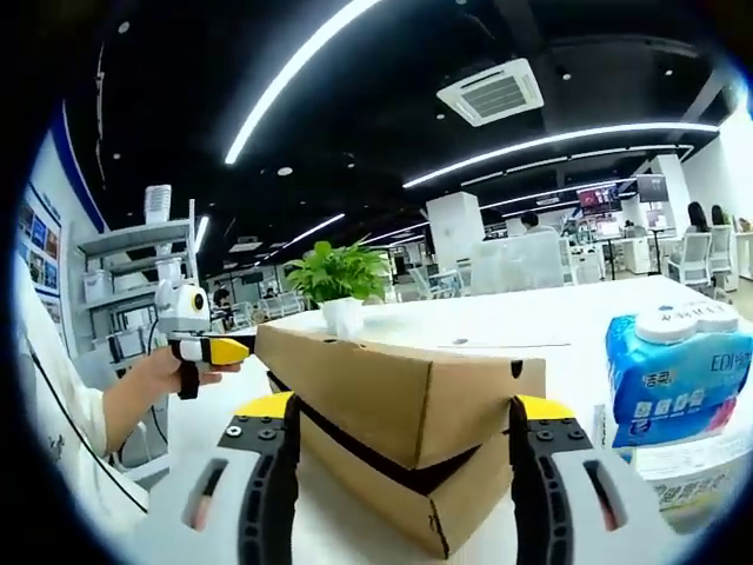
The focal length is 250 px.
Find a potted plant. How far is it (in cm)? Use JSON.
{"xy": [338, 277], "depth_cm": 79.7}
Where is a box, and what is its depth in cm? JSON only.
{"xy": [421, 406], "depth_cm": 7.1}
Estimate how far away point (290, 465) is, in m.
0.06
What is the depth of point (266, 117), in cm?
190.0
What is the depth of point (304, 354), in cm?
13.5
